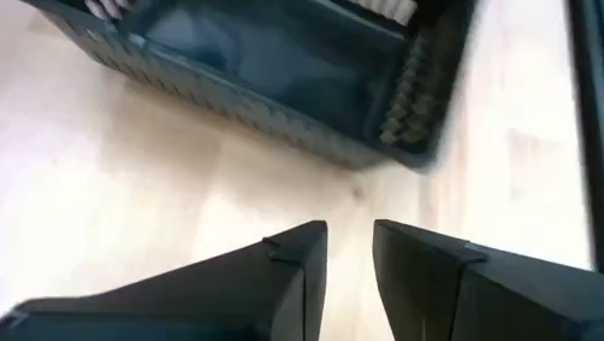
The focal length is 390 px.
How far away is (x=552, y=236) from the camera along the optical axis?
0.649 ft

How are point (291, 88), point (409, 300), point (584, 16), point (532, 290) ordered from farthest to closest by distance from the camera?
1. point (584, 16)
2. point (291, 88)
3. point (409, 300)
4. point (532, 290)

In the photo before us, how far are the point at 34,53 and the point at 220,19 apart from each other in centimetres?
9.6

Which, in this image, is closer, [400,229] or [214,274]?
[214,274]

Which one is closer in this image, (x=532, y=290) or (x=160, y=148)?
(x=532, y=290)

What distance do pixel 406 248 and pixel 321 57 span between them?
0.167 metres

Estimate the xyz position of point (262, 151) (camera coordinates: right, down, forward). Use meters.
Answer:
(-0.019, -0.010, 0.195)

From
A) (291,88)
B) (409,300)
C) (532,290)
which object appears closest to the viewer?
(532,290)

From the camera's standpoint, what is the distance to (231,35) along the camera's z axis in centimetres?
22.2

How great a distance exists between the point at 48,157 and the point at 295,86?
0.125 metres

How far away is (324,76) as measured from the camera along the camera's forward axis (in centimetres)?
22.1

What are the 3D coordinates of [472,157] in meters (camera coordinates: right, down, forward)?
(0.092, -0.007, 0.208)

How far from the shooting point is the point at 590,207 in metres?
0.208

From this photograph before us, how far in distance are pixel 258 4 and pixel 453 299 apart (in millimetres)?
215

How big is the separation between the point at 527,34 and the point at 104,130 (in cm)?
25.5

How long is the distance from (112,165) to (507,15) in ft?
0.823

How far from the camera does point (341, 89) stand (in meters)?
0.220

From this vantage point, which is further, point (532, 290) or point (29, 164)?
point (29, 164)

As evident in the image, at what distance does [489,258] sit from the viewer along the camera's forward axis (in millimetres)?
61

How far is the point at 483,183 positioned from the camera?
0.203 meters

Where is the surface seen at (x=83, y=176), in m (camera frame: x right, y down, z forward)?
(-0.099, 0.003, 0.179)

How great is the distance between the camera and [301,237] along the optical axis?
0.079m

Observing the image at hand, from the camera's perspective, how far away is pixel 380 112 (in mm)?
217
